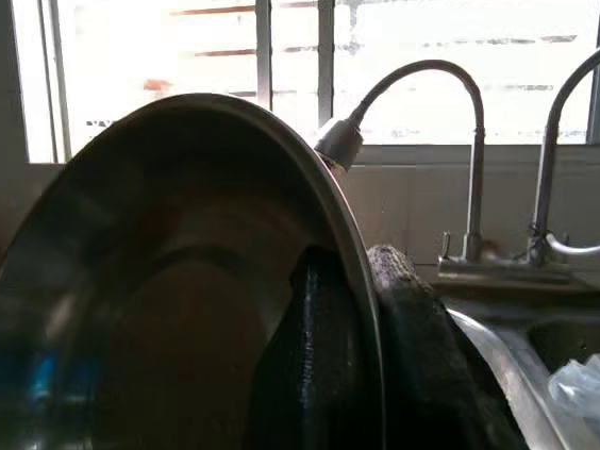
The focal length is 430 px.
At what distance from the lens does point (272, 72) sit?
2.630 feet

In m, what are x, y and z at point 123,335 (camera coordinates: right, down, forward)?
(-0.067, 0.042, 0.167)

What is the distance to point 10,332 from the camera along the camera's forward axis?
0.550 feet

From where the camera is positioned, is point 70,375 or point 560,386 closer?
point 70,375

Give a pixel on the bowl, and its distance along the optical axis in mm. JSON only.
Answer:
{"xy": [165, 325], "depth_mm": 157}

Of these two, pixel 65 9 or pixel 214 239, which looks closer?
pixel 214 239

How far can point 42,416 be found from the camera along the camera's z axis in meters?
0.165

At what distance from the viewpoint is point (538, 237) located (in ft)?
1.780

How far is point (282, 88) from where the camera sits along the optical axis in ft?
2.620

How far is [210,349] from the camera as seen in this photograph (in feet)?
0.462

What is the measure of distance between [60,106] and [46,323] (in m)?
0.870

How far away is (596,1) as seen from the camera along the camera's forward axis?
685 mm

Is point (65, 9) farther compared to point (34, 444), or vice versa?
point (65, 9)

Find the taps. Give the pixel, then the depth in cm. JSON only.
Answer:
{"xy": [477, 177], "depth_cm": 60.9}

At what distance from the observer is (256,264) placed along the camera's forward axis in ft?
0.462

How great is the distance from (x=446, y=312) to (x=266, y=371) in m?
0.030

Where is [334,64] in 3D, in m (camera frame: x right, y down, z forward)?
(0.063, -0.293, 0.784)

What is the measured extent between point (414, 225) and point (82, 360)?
56.8cm

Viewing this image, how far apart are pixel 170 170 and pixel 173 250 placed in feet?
0.102
